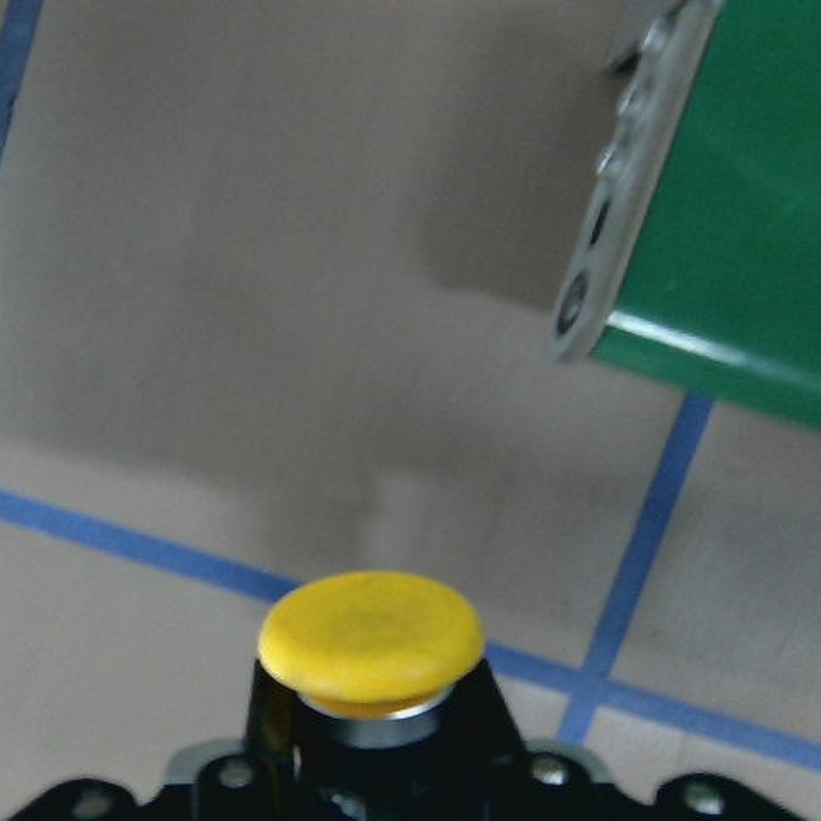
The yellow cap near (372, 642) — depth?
146 millimeters.
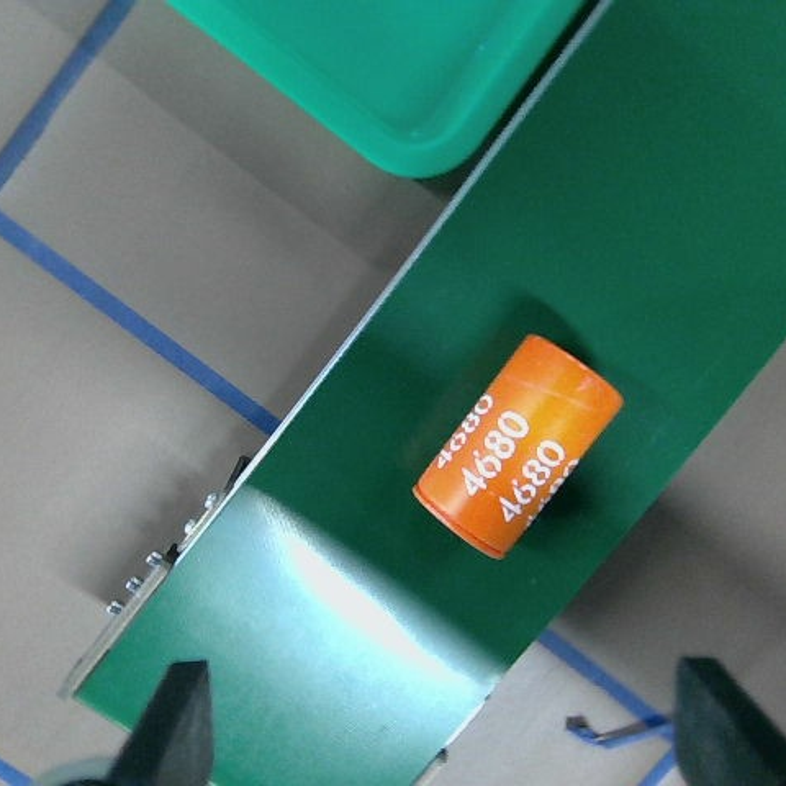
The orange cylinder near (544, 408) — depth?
294 millimeters.
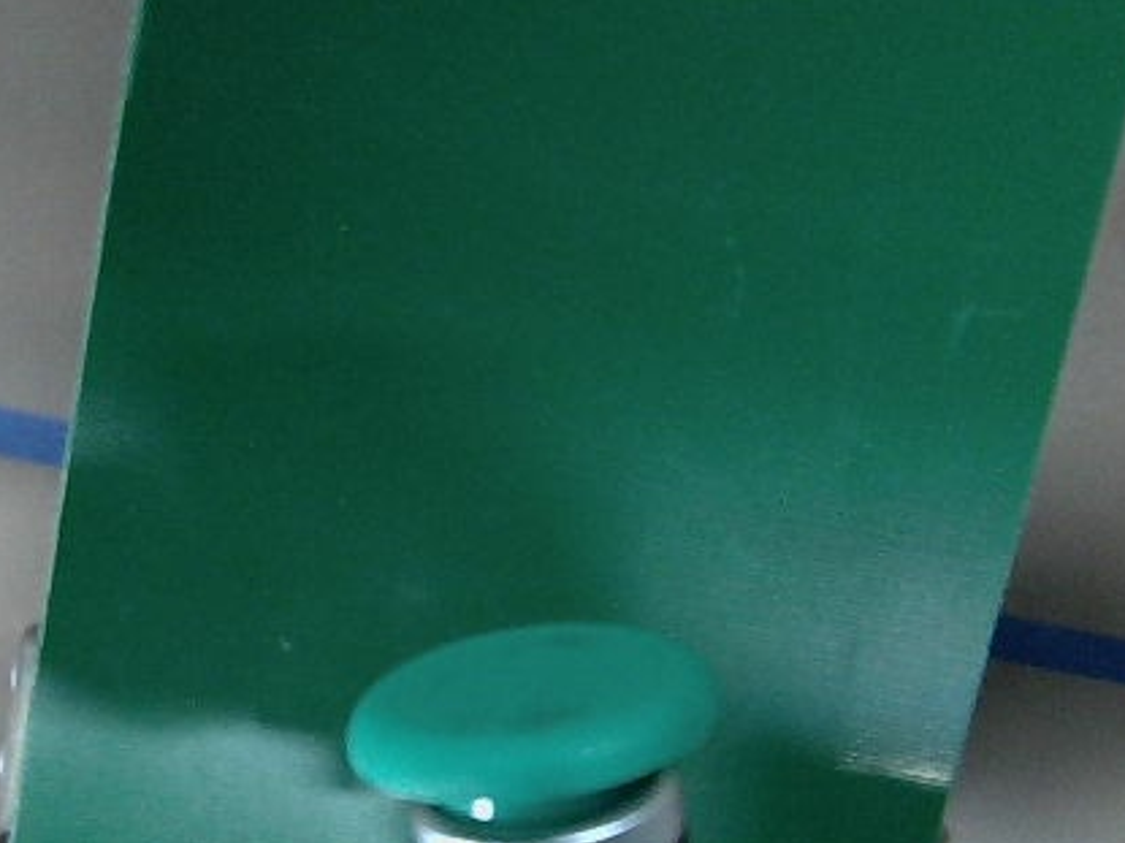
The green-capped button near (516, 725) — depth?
144 millimeters.
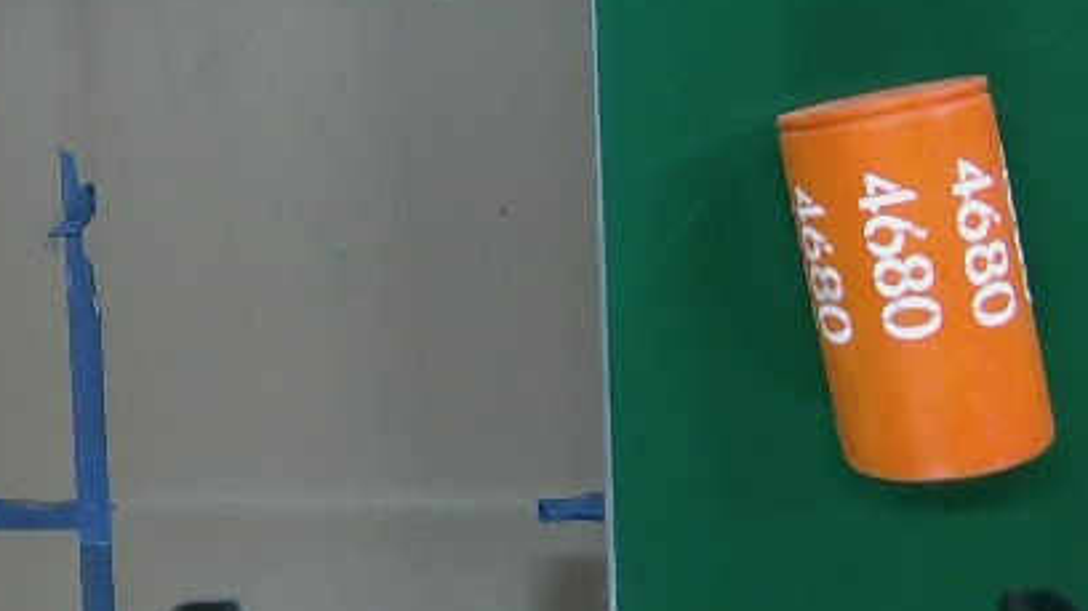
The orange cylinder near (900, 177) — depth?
263 millimeters.
